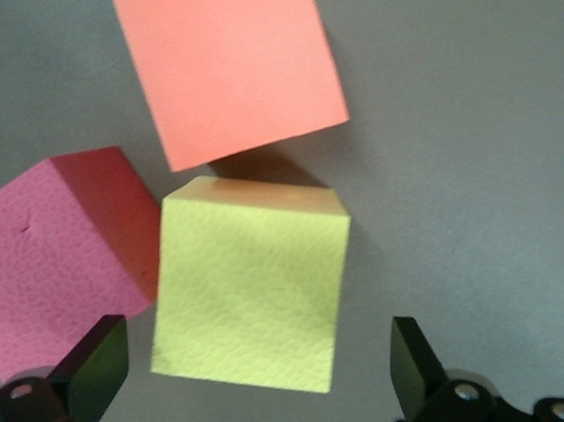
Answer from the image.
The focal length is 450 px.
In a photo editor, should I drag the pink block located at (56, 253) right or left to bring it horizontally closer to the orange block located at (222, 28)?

right

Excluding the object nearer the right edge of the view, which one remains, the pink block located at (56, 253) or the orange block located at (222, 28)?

the pink block

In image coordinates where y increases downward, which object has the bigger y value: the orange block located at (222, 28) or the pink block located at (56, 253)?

the pink block

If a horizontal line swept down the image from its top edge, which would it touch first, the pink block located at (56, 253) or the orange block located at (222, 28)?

the orange block

